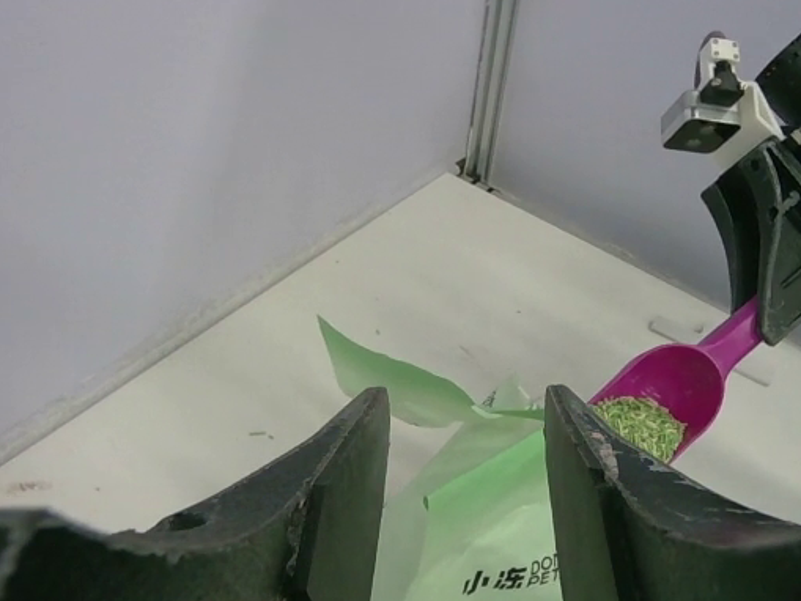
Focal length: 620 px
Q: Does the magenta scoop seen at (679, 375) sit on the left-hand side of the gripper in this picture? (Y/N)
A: N
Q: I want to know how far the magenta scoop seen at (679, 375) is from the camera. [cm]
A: roughly 36.8 cm
